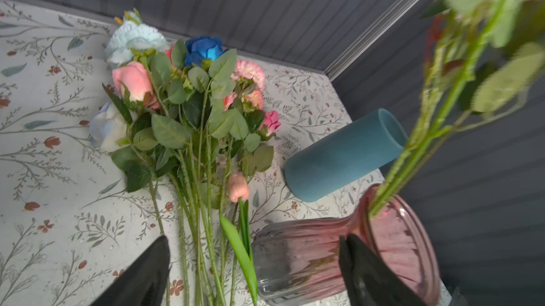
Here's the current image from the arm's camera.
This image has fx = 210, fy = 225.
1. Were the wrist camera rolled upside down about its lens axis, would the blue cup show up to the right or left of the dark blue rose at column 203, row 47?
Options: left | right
left
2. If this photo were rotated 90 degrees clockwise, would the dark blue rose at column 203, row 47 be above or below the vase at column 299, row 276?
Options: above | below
above
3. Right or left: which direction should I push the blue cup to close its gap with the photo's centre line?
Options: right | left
left
